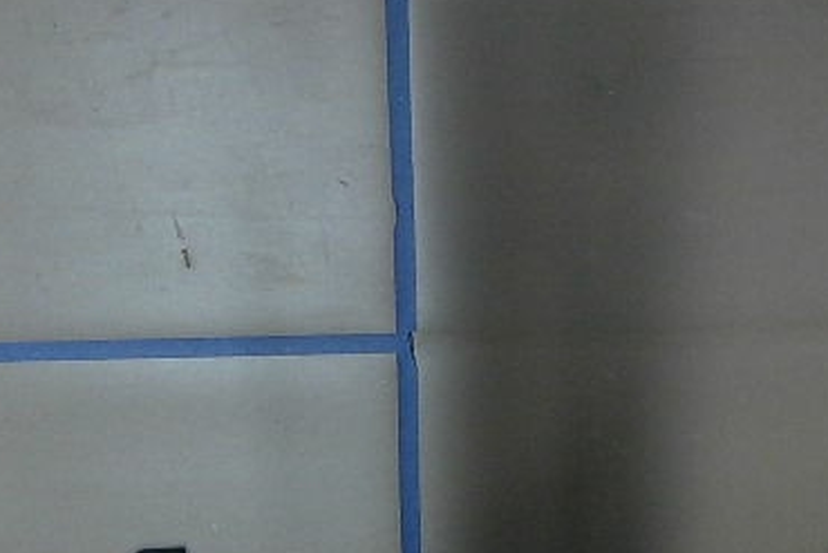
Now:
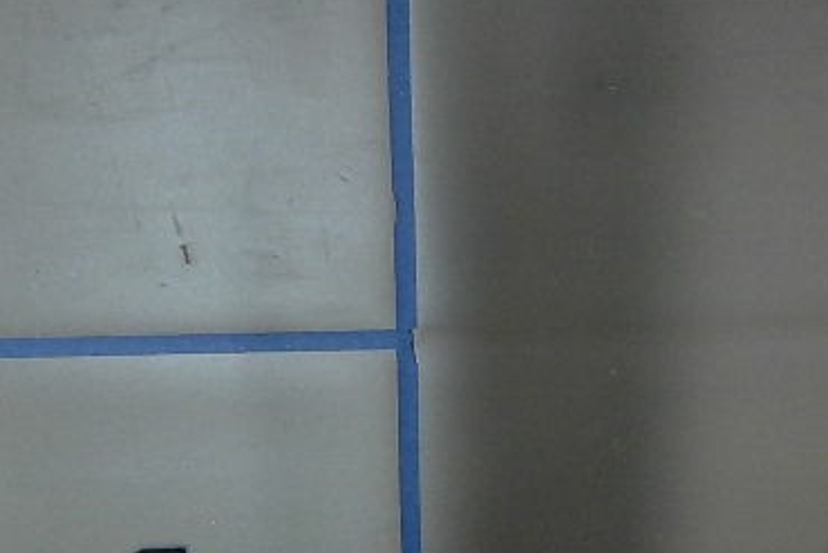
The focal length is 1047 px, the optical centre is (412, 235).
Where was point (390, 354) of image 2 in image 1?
[390, 358]
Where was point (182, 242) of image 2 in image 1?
[183, 247]
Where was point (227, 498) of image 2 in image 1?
[227, 501]
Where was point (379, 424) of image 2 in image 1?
[379, 427]
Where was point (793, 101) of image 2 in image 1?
[791, 105]
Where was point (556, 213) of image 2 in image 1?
[555, 217]
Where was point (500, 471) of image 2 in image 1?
[499, 474]
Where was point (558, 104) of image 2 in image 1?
[557, 108]
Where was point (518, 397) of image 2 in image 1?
[517, 400]
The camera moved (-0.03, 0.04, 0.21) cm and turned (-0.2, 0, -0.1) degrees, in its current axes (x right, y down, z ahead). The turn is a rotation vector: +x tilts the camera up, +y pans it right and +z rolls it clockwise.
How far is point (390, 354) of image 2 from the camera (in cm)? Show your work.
In image 1: (390, 358)
Lens distortion: small
Corrected for the turn = (390, 358) rotated by (0.2, 0, 0.1) degrees = (390, 354)
Parallax in x = 390 - 390 = 0 px, too small to triangulate
Estimated depth ≈ 50.5 cm
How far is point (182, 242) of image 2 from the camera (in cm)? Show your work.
In image 1: (183, 247)
Lens distortion: small
Corrected for the turn = (183, 247) rotated by (0.2, 0, 0.1) degrees = (183, 243)
Parallax in x = 183 - 182 = 1 px, too small to triangulate
Estimated depth ≈ 48.9 cm
